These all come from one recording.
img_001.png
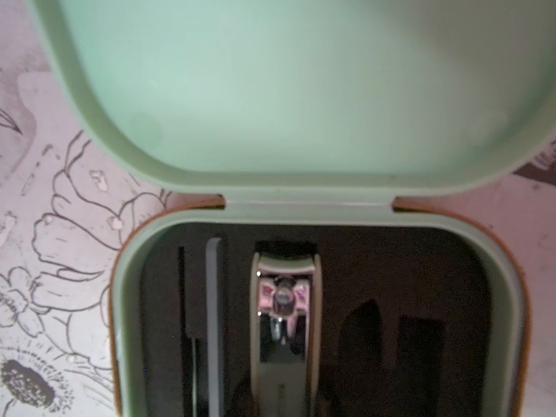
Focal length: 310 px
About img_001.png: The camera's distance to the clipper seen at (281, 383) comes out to 3.2 inches.
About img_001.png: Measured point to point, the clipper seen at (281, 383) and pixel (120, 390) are 2.1 inches apart.
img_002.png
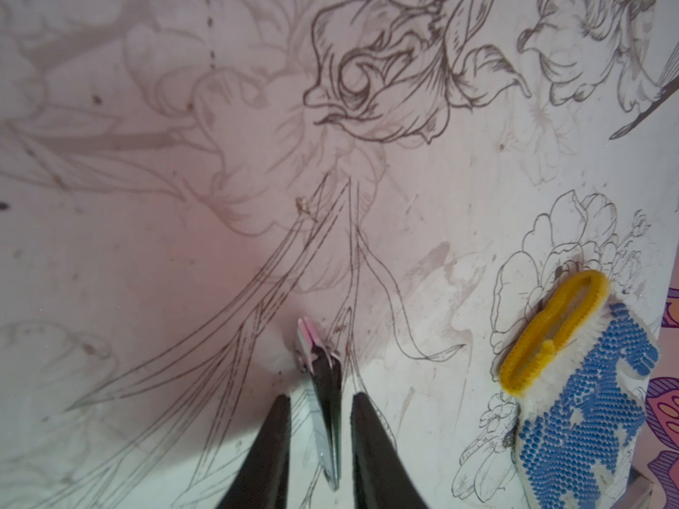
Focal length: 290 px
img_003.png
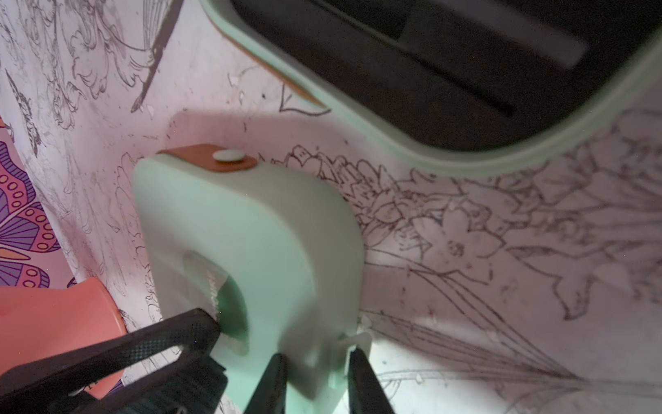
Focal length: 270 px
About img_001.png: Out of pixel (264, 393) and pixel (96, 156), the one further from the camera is pixel (96, 156).
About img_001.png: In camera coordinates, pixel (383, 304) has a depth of 3.5 inches.
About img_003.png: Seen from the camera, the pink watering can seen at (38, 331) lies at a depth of 10.6 inches.
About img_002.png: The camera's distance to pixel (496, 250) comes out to 5.1 inches.
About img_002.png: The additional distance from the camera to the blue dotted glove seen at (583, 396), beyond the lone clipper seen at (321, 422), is 3.4 inches.
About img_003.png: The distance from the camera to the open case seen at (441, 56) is 2.3 inches.
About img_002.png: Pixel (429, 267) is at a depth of 4.5 inches.
